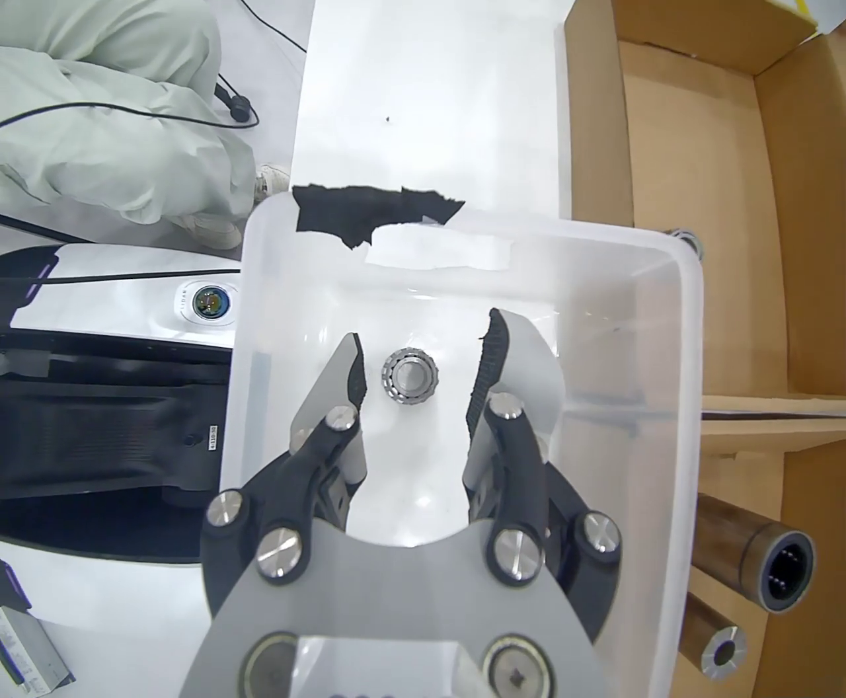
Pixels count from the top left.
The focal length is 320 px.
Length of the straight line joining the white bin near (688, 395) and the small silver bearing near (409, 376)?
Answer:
~0.145 m.
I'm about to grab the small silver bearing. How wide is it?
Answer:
~0.036 m.
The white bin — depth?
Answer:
~0.130 m.
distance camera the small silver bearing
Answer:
~0.208 m.
